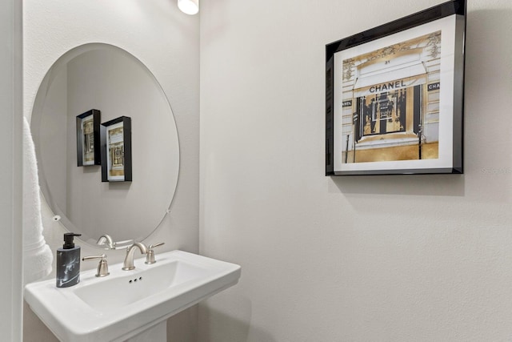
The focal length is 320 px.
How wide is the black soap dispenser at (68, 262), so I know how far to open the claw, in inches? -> 2.9 in
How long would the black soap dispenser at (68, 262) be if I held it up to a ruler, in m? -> 0.176 m
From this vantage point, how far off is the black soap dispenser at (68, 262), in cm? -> 103.9 cm
